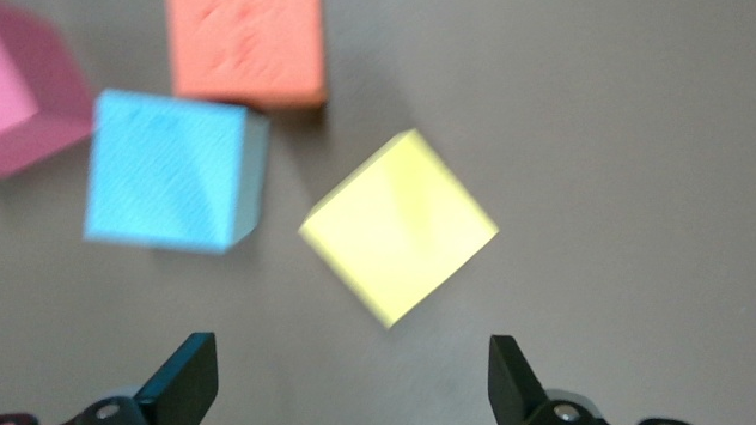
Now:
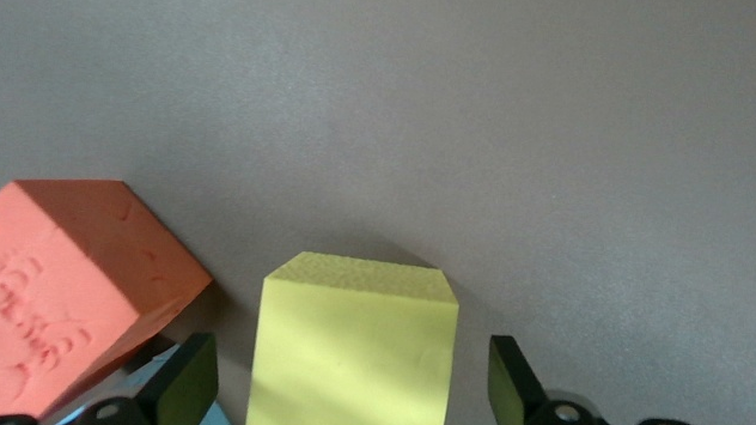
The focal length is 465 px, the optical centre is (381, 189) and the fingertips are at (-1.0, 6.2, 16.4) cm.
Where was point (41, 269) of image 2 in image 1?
[285, 8]
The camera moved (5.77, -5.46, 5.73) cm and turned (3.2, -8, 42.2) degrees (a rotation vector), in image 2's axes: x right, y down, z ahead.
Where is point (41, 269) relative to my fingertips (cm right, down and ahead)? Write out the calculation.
Same point in image 1: (285, 8)
Lens distortion: small
Corrected for the turn = (285, 8) rotated by (-3.2, 8, -42.2) degrees = (264, 124)
Shift in x = 264 − 41 = 223 px
Pixels from centre = 264 − 381 = -117 px
Depth = (focal length × move right − pixels from centre × move ahead) / shift = (465 × 5.77 − (-117) × 5.73) / 223 = (2683.05 − (-670.41)) / 223 = 3353.46 / 223 = 15.0 cm
Right of the camera = (x − centre x) × depth / focal length = (41 − 381) × 15.0 / 465 = -11.0 cm
Down from the camera = (y − centre y) × depth / focal length = (269 − 189) × 15.0 / 465 = 2.6 cm
From the fingertips = (right, down, depth) − fingertips = (-11.0, 2.6, 15.0) − (-1.0, 6.2, 16.4) = (-10.0, -3.6, -1.4) cm
Between the fingers? no
